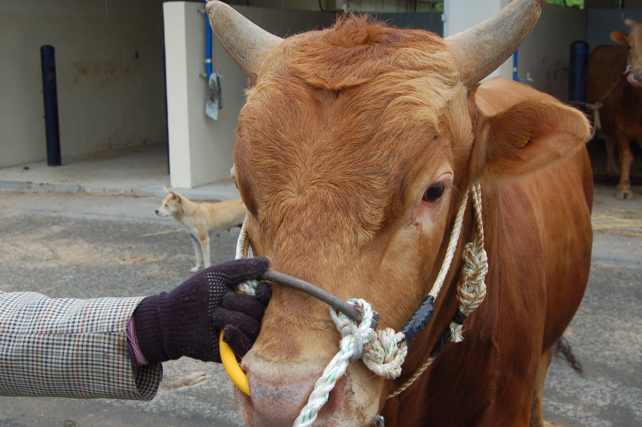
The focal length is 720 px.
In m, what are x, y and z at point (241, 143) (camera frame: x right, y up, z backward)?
(-0.19, 0.17, -1.76)

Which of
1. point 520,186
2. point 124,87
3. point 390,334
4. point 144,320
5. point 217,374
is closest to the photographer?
point 390,334

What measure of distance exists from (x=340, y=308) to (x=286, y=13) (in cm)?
986

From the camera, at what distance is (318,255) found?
5.05 ft

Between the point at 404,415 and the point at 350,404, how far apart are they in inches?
32.1

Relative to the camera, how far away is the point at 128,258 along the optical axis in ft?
22.0

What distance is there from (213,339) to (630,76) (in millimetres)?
8208

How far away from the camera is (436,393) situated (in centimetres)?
224

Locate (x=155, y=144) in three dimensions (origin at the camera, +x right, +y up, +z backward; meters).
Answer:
(-3.27, 1.36, -14.25)

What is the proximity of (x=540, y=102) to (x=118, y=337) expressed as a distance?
4.38 feet

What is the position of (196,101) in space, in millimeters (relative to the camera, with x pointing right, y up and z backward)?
(-1638, 1461, -9462)

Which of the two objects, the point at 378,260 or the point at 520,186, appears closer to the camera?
the point at 378,260

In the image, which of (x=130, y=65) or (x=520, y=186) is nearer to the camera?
(x=520, y=186)

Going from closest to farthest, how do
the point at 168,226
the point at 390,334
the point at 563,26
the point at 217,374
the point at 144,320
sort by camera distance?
1. the point at 390,334
2. the point at 144,320
3. the point at 217,374
4. the point at 168,226
5. the point at 563,26

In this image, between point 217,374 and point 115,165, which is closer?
point 217,374

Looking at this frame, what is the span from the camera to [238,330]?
156 cm

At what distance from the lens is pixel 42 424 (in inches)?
148

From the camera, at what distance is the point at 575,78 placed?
35.0ft

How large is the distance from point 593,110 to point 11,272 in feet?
27.5

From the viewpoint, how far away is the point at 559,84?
1109 centimetres

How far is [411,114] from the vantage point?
168cm

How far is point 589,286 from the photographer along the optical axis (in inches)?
221

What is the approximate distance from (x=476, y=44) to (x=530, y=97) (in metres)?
0.22
